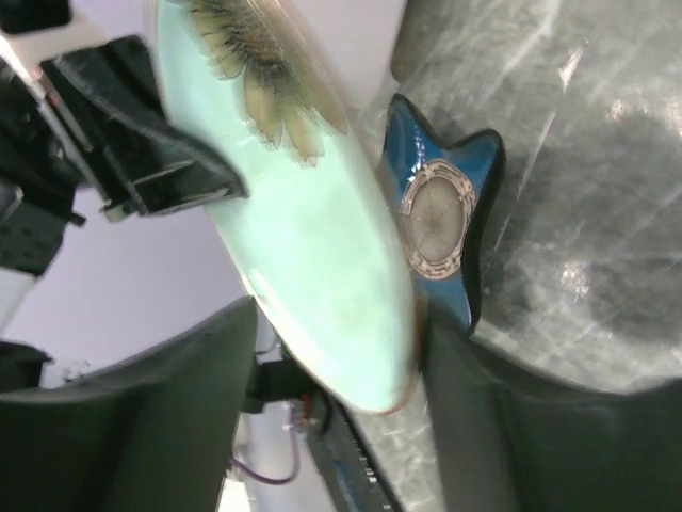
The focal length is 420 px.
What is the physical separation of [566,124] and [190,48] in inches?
8.92

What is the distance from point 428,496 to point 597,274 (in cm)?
26.7

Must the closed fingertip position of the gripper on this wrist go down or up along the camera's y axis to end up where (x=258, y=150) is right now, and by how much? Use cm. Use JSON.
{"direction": "up", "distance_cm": 6.8}

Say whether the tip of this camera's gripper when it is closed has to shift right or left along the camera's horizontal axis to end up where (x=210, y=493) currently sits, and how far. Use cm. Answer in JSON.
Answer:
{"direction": "left", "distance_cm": 2.9}

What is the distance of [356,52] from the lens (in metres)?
0.392

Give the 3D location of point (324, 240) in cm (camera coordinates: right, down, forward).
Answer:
(-1.0, -0.6, 17.8)

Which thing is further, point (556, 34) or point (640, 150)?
point (556, 34)

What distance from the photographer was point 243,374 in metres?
0.131

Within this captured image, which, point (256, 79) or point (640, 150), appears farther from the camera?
point (640, 150)

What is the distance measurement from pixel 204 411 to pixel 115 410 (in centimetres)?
3.8

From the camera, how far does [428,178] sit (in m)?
0.381

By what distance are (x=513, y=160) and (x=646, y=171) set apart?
0.094 meters

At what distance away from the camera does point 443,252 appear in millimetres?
364

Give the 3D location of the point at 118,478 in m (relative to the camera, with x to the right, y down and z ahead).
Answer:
(-0.037, 0.036, 0.066)

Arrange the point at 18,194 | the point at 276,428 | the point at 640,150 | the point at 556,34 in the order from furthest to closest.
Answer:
the point at 276,428
the point at 18,194
the point at 556,34
the point at 640,150

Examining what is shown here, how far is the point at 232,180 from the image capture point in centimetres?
23.0

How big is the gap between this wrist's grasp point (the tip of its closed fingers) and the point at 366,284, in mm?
15

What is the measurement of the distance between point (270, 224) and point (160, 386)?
0.153 meters

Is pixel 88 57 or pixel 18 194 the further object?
pixel 18 194

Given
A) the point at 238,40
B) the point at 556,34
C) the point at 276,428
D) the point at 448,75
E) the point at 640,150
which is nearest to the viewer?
the point at 238,40

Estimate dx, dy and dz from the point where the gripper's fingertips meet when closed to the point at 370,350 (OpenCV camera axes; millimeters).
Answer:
(14, 19, 15)

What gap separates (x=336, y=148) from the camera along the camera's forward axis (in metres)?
0.139

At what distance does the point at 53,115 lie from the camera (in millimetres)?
238

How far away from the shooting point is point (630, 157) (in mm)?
232

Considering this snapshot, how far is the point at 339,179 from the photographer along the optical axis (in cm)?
14.6

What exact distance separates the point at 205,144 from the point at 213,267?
64.4 cm

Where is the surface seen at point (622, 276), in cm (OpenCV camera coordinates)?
(15.5, 1.3, 23.5)
